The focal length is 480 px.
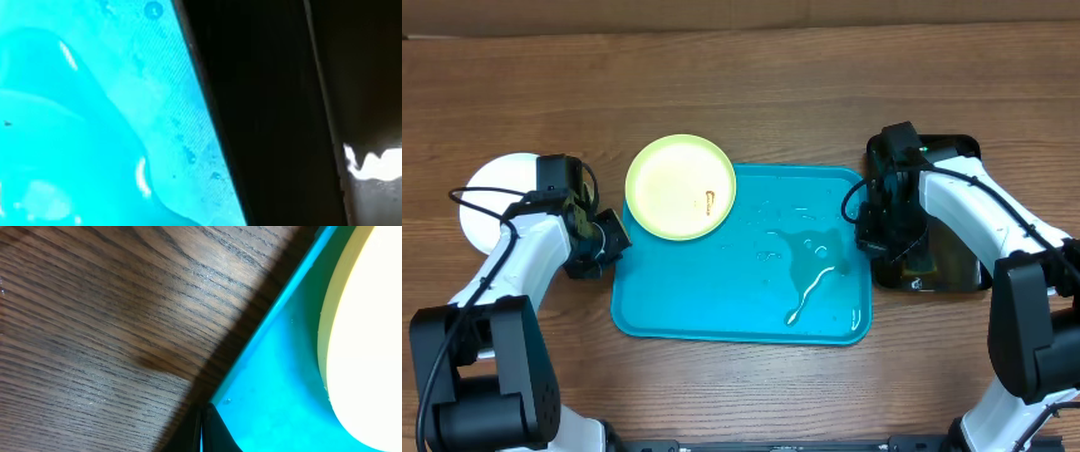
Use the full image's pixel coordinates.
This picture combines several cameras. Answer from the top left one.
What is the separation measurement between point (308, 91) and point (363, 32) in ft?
0.053

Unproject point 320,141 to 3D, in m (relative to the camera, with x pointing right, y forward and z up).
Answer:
(0.026, 0.099, -0.006)

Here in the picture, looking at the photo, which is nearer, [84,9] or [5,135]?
[84,9]

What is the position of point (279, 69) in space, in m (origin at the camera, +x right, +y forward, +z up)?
(0.016, 0.093, 0.009)

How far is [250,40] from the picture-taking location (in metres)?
0.091

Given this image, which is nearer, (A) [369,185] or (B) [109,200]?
(A) [369,185]

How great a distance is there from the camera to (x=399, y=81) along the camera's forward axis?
0.294ft

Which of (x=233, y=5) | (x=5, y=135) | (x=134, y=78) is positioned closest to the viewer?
(x=233, y=5)

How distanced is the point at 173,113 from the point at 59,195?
0.046m

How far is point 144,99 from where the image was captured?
11.3 cm

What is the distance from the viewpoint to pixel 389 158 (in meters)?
0.098

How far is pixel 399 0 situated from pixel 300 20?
0.76 inches

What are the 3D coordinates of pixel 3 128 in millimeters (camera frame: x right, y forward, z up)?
(-48, 130, -4)

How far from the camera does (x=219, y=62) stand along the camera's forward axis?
9.0 centimetres

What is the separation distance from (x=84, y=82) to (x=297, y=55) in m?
0.050

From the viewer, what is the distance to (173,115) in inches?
4.43

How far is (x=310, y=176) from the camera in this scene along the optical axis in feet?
0.325

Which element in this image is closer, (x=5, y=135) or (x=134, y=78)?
(x=134, y=78)

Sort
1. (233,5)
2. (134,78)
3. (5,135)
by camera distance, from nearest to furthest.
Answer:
1. (233,5)
2. (134,78)
3. (5,135)

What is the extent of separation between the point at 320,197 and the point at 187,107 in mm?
36

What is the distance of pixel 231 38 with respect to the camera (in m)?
0.090

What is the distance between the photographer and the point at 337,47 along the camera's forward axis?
9.1cm
